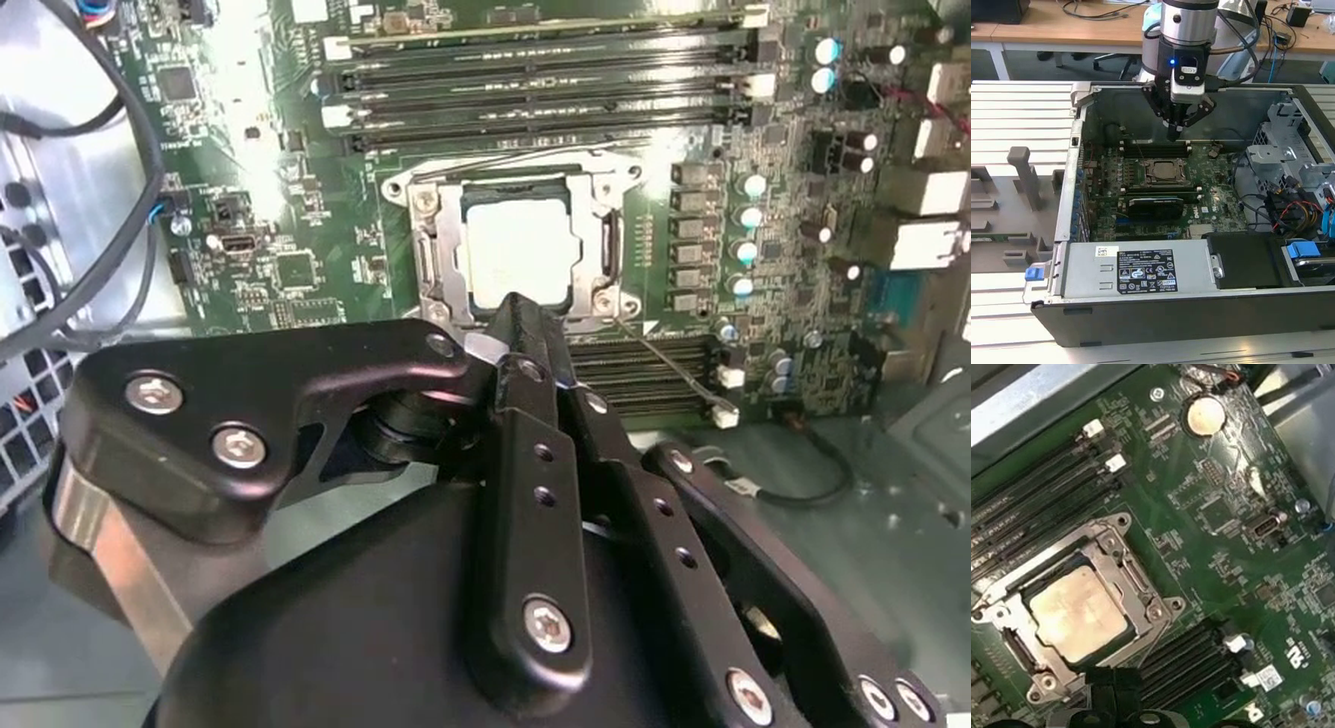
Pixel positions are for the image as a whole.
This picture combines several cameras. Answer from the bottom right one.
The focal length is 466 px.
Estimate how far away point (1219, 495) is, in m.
0.256
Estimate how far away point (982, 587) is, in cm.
25.4
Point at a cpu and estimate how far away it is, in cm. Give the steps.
Location: (1080, 615)
Endpoints: (1051, 583), (1098, 649)
Span in the image = sqrt((1098 - 1051)^2 + (649 - 583)^2) = 81 px
Real span: about 4.5 cm
Depth = focal length * real span / span in the image = 466 * 4.5 / 81 = 25.9 cm
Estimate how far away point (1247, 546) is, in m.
0.259
